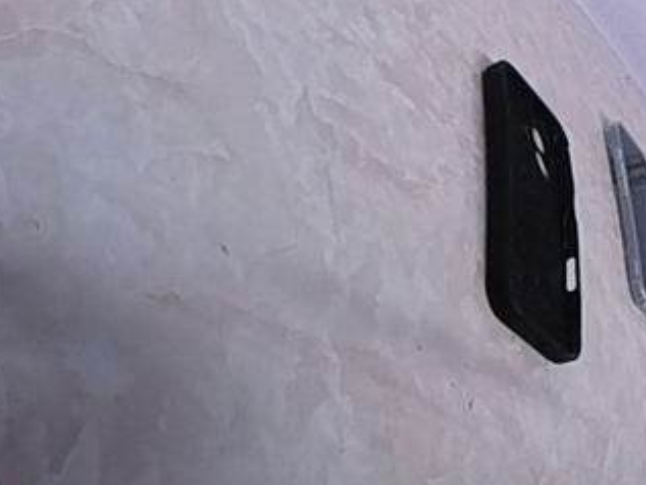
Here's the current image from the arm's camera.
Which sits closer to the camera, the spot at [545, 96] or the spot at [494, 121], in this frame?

spot at [494, 121]

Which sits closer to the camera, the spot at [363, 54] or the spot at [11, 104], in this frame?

spot at [11, 104]

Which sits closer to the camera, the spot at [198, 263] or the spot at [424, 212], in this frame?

spot at [198, 263]

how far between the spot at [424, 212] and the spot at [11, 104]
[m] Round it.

0.17

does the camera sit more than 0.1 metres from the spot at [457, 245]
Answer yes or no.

Yes.

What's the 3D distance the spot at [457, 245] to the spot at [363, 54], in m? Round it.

0.09

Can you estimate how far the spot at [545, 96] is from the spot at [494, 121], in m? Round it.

0.11

